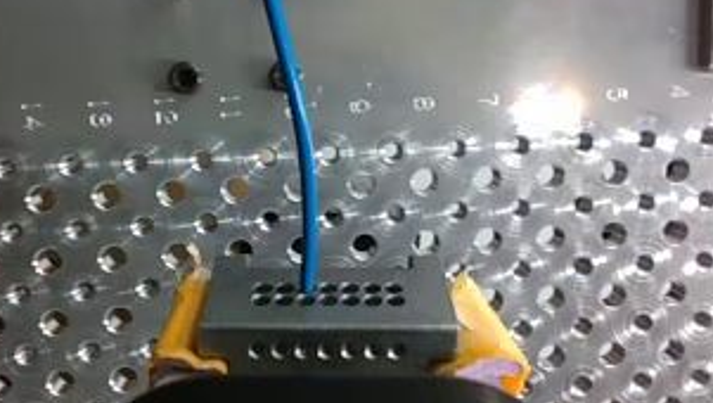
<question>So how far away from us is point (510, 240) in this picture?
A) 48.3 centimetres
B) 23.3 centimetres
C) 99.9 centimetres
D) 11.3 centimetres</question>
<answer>B) 23.3 centimetres</answer>
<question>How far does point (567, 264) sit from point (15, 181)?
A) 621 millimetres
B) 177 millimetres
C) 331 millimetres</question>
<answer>B) 177 millimetres</answer>
